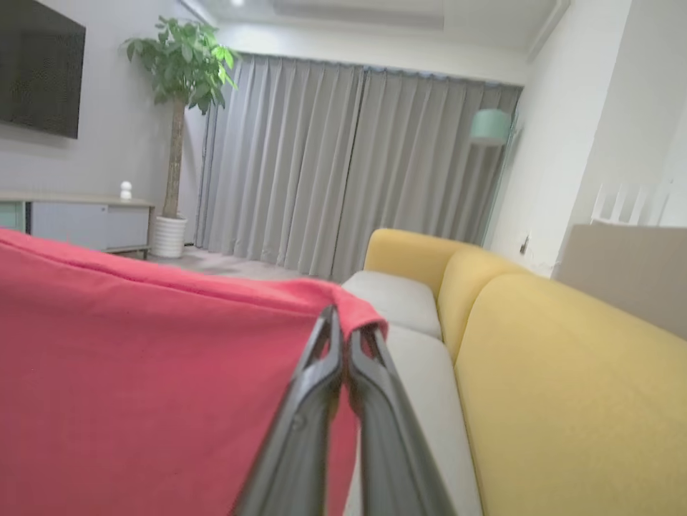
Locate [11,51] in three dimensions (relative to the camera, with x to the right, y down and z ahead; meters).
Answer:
(-1.776, -1.111, 1.868)

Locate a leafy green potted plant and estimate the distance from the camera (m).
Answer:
(184,64), 2.797 m

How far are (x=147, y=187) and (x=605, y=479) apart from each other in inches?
139.06

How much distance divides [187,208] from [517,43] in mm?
3272

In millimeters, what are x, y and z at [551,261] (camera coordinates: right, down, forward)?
(869, 17, 1475)

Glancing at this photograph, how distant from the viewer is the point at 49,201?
1967 millimetres

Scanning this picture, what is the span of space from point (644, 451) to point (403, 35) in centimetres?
350.6

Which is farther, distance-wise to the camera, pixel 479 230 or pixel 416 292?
pixel 479 230

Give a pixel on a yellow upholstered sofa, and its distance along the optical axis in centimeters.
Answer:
[599,402], 42.7 centimeters

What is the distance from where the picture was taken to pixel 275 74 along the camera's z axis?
3.518 metres

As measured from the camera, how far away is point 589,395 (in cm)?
45.2

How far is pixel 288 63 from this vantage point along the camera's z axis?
3479mm

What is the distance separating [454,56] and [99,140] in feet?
9.398

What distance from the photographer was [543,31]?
2.513 metres

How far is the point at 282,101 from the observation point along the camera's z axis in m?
3.532

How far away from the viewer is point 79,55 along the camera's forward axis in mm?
2244

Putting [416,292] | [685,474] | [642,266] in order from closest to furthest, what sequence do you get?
[685,474]
[642,266]
[416,292]

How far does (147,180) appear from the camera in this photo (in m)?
3.102

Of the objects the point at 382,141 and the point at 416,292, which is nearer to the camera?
the point at 416,292
